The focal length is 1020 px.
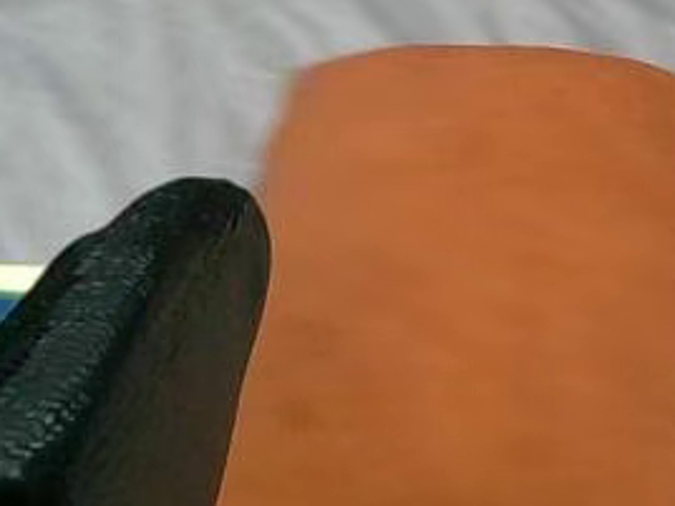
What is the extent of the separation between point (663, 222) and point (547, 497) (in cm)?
16.1

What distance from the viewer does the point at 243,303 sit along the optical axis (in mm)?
100

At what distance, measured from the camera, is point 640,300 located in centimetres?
35.5

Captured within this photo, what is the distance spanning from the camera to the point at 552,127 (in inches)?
17.44

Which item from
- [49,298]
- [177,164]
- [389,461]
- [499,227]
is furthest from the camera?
[177,164]

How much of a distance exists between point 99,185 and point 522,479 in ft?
1.113

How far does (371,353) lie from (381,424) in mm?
30

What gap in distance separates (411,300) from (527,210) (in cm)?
7.2

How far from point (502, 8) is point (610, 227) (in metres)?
0.368

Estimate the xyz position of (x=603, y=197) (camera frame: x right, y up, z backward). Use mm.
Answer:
(107, 22, -403)

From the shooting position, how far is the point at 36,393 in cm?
6.9

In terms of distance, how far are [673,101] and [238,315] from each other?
1.473ft

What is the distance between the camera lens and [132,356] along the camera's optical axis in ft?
0.236

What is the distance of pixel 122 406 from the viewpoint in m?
0.070

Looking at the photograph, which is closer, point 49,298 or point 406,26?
point 49,298

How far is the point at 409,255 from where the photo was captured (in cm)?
36.9

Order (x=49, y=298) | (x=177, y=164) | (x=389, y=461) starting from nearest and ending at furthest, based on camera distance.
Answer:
(x=49, y=298)
(x=389, y=461)
(x=177, y=164)

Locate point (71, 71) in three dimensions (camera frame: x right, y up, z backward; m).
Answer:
(-0.157, 0.110, -0.640)

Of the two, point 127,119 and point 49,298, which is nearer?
point 49,298

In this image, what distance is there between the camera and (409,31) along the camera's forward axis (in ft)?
2.259

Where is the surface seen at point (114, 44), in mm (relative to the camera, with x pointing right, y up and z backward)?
(-138, 132, -666)

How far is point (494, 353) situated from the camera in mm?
324

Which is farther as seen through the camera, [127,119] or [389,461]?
[127,119]
